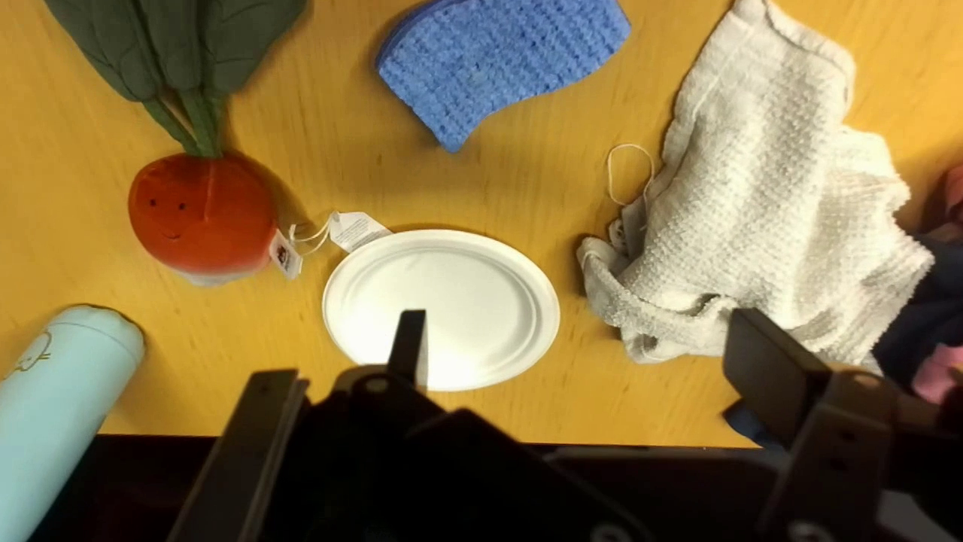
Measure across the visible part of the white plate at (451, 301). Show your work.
Physical size ≈ 16.7 cm
Opposite edges: (324, 288), (557, 331)
Apparent size = √((557 - 324)² + (331 - 288)²) = 237 px
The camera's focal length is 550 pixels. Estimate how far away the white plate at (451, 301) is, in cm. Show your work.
Distance = focal length · physical size / apparent size = 550 · 16.7 / 237 = 38.8 cm
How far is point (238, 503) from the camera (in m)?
0.077
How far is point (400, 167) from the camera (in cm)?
32.5
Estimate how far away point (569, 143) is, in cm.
30.8
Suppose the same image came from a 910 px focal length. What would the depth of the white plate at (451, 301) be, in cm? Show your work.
Distance = focal length · physical size / apparent size = 910 · 16.7 / 237 = 64.1 cm
